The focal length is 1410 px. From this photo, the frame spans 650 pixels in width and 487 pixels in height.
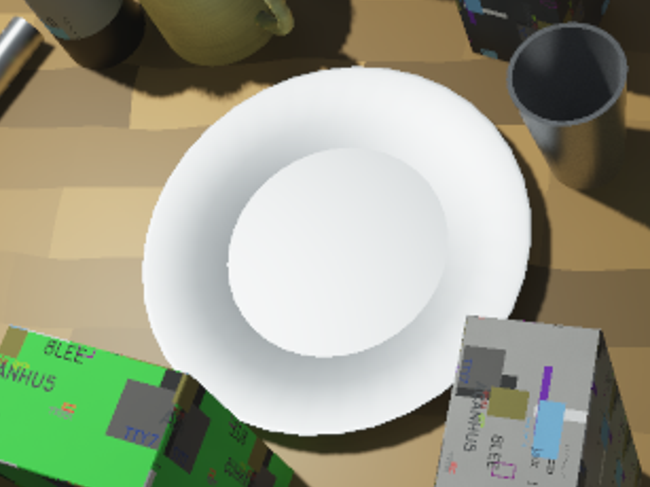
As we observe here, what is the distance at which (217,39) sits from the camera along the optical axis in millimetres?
925

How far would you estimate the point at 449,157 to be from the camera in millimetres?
864

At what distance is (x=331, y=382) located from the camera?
825mm

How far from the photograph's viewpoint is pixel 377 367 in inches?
32.33

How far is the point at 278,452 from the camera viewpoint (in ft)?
2.712

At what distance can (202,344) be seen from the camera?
0.855 meters

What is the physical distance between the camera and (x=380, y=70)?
89.6cm

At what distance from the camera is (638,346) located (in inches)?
31.24
